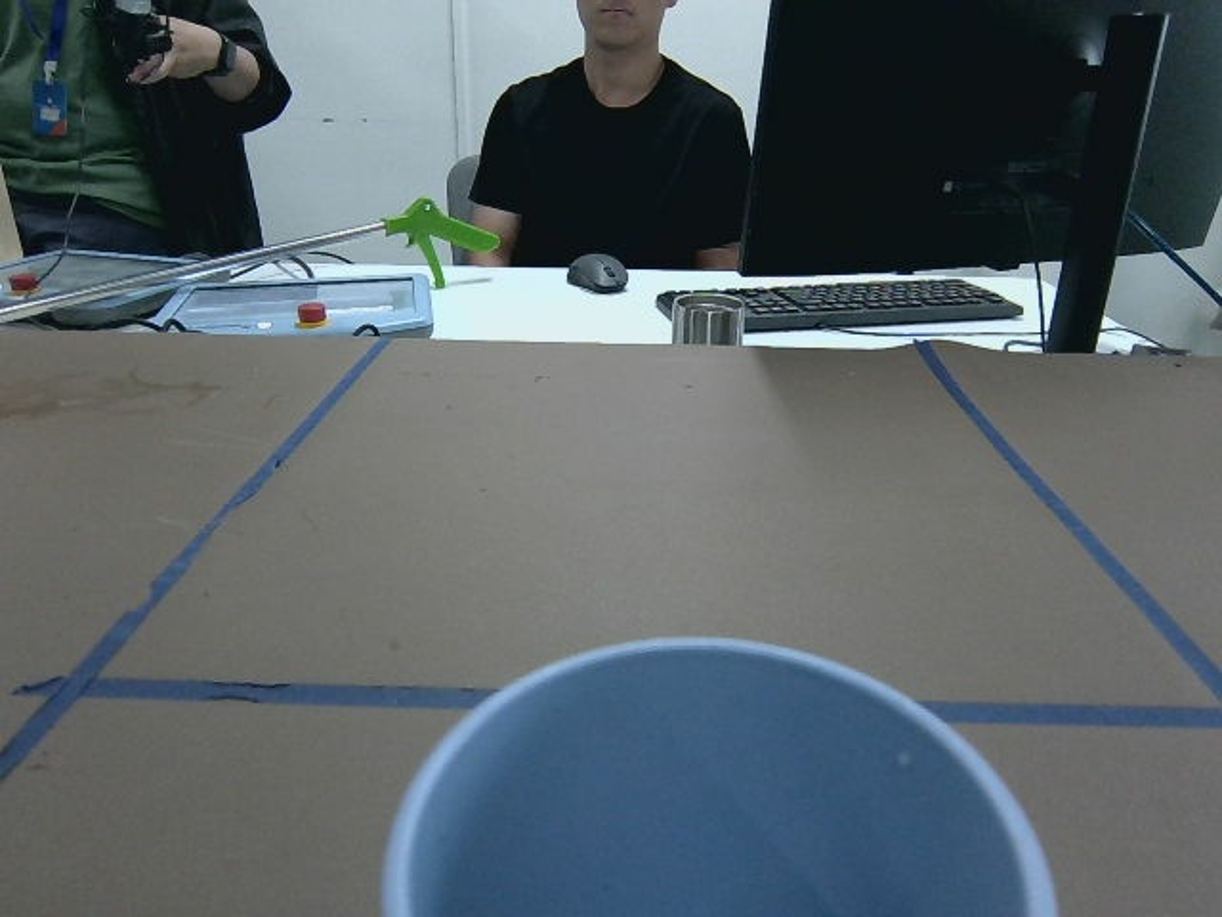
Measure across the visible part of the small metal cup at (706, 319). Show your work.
Physical size ≈ 5.5 cm
Edges: (673, 319), (743, 319)
Size in the image = 743 - 673 = 70 px
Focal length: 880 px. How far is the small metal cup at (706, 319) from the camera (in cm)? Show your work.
Depth = focal length × physical size / size in the image = 880 × 5.5 / 70 = 69.1 cm
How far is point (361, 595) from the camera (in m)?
0.357
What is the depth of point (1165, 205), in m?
0.829
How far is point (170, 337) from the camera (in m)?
0.663
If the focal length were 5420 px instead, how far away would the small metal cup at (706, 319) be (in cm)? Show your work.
Depth = focal length × physical size / size in the image = 5420 × 5.5 / 70 = 425.9 cm
